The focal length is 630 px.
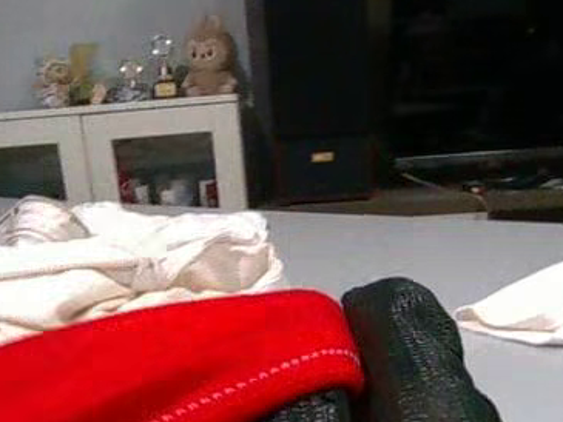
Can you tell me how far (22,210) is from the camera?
48.4 centimetres

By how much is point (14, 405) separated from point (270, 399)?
0.027 meters

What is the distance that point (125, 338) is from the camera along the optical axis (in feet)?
0.239

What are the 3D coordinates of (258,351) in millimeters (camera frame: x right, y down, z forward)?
(-3, 16, 68)

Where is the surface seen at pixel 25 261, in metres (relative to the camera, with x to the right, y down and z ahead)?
(-0.163, 0.033, 0.396)

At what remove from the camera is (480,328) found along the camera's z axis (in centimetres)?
42.9

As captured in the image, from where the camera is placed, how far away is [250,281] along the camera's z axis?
0.453 meters

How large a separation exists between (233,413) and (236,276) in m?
0.397

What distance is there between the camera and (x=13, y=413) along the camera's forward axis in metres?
0.063

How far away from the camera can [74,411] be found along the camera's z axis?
62mm

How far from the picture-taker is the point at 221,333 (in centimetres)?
7.3

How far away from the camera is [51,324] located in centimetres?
35.7

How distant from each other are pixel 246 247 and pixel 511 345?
0.663 feet

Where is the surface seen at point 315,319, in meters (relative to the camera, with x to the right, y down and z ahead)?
(0.004, 0.014, 0.077)

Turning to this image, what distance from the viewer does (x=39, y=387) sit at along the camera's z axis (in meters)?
0.066
